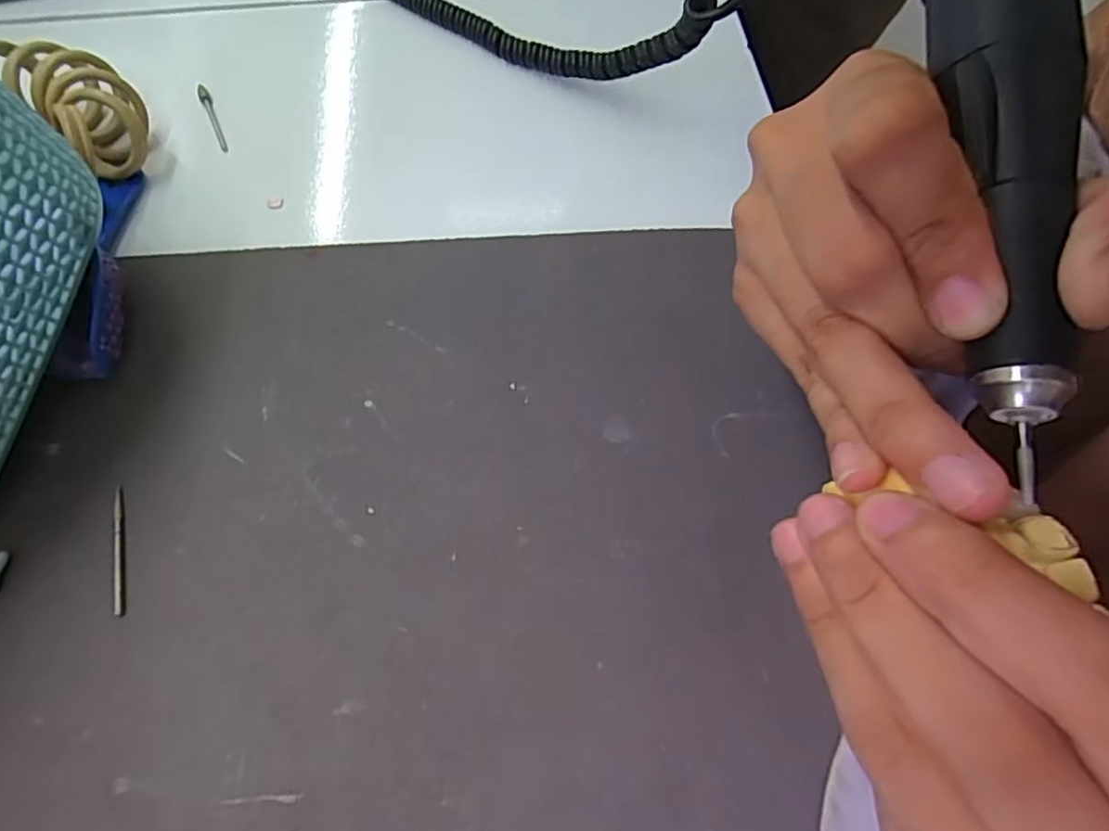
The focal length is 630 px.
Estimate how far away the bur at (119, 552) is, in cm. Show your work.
Endpoints: (119, 487), (119, 617)
Physical size ≈ 4.1 cm
Size in pixels = 617 - 487 = 130 px
Depth = focal length × physical size / size in pixels = 630 × 4.1 / 130 = 19.9 cm
